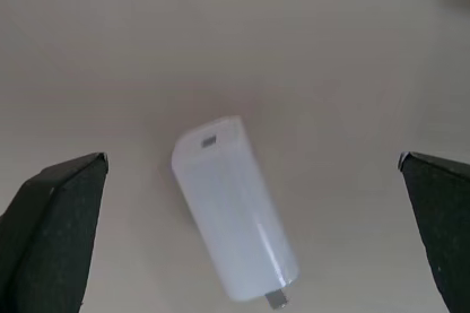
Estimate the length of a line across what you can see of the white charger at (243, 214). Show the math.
True size ≈ 2.2 cm
Opposite edges: (200, 232), (272, 203)
Apparent size = √((272 − 200)² + (232 − 203)²) = 78 px
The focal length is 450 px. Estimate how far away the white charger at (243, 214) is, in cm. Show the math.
Depth = focal length × true size ÷ apparent size = 450 × 2.2 ÷ 78 = 12.7 cm
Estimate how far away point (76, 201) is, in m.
0.082
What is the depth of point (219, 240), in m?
0.123
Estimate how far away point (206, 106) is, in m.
0.135
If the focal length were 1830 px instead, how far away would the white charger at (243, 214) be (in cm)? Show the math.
Depth = focal length × true size ÷ apparent size = 1830 × 2.2 ÷ 78 = 51.6 cm
